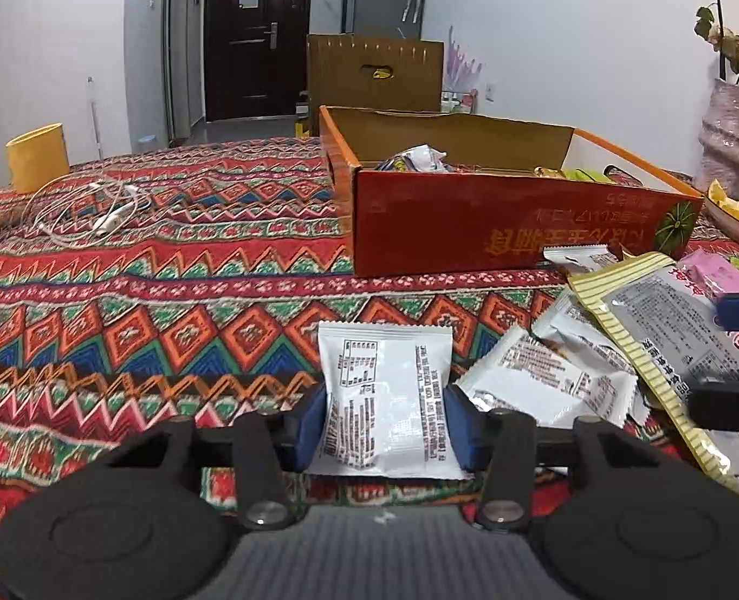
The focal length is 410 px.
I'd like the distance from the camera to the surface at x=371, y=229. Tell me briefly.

23.1 centimetres from the camera.

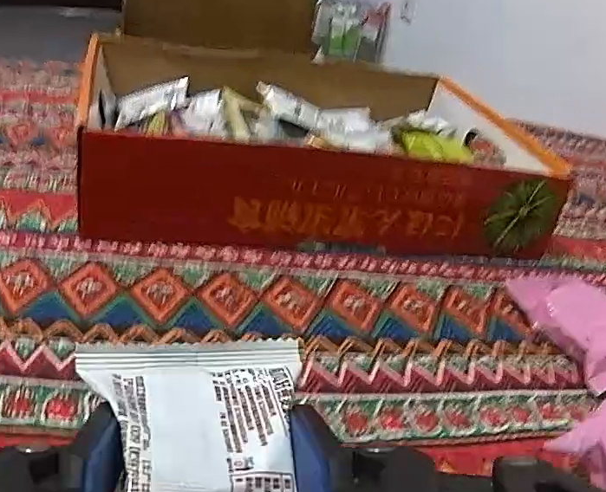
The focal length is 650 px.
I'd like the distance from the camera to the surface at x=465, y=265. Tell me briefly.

42.6 centimetres from the camera.

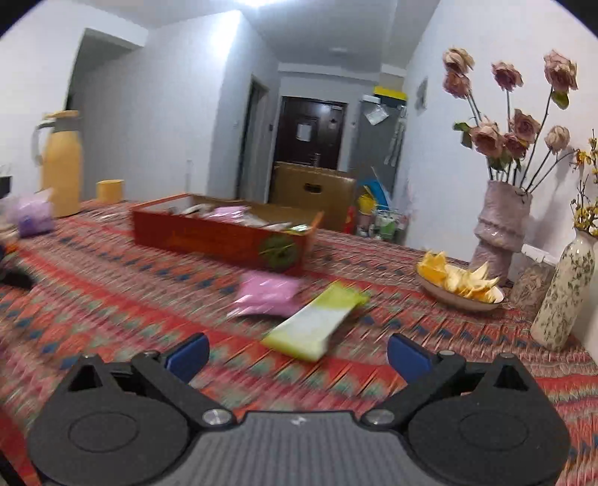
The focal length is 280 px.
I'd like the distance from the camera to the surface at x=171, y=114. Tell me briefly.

255.4 centimetres from the camera.

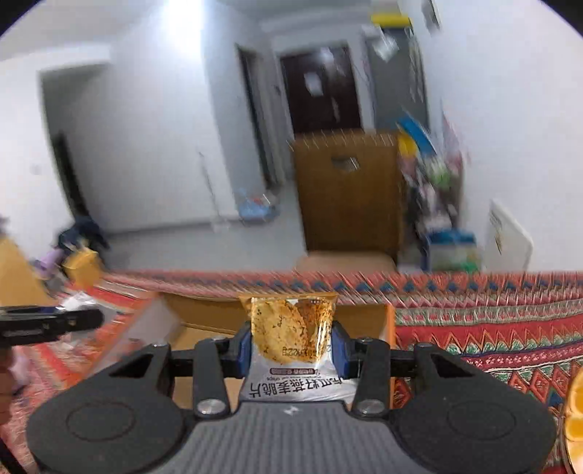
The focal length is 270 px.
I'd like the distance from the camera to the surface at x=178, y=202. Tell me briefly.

286.7 centimetres from the camera.

